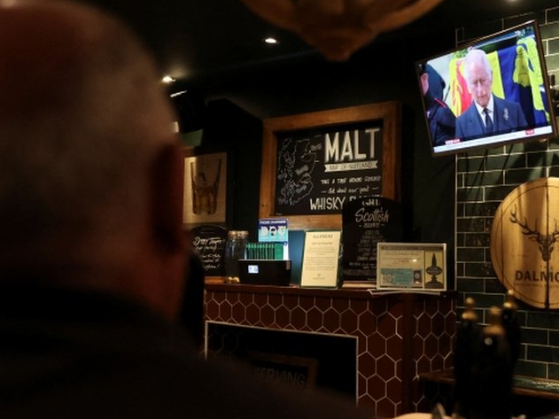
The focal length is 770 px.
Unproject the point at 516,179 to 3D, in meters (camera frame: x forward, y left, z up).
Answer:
(4.37, -1.36, 0.17)

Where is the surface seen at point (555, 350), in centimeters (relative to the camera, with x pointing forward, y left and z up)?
(417, -151, -77)

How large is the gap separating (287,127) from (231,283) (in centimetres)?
121

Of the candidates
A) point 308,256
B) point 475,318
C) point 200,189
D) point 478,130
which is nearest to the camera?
point 475,318

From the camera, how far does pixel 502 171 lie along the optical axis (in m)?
4.44

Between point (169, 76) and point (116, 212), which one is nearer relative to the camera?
point (116, 212)

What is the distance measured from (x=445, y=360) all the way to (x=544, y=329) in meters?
0.62

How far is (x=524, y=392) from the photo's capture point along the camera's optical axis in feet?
12.9

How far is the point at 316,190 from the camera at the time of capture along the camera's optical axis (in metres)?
5.47

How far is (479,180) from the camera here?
15.0 feet

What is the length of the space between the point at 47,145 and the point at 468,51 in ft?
12.8

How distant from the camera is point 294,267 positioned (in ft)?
18.3

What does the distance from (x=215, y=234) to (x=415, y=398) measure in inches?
91.3

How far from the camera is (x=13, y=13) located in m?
0.65

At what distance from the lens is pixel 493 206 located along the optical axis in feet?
14.7

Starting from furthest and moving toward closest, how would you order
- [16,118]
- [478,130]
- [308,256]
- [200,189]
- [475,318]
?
[200,189] → [308,256] → [478,130] → [475,318] → [16,118]

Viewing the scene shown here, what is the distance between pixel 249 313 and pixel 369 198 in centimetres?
112

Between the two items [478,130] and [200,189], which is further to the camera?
[200,189]

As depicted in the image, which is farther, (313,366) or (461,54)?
(313,366)

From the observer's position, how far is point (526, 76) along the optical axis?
13.0 ft

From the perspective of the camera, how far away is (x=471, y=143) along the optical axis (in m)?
4.31

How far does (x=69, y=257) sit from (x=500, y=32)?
3.91 metres

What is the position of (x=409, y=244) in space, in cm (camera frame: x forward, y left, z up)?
(449, -77, -21)
